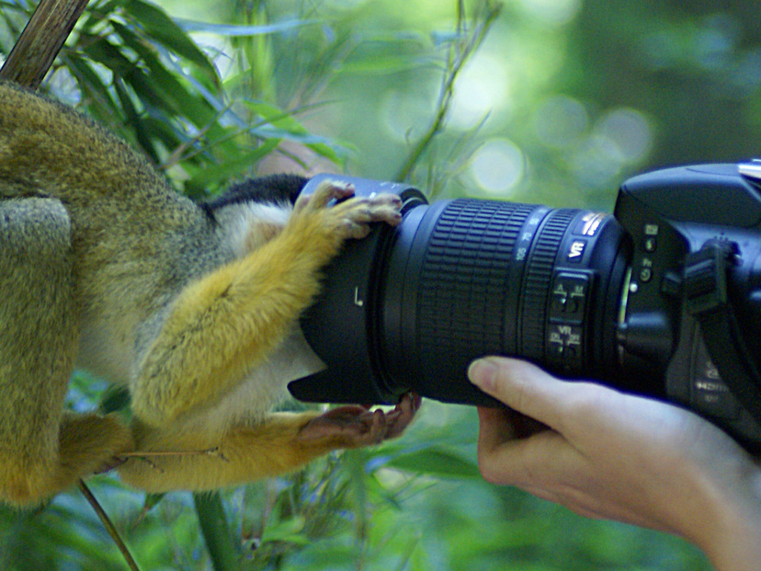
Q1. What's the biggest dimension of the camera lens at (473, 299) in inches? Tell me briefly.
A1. Approximately 5.5 inches.

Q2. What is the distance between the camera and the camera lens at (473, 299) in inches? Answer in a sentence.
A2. I'd say 25.8 inches.

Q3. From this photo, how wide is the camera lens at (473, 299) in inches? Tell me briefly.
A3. Somewhere near 3.4 inches.

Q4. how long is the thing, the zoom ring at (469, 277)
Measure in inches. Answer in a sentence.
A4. I'd put the zoom ring at (469, 277) at 2.7 inches.

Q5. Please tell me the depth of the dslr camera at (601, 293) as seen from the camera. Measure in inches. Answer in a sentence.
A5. The depth is 25.0 inches.

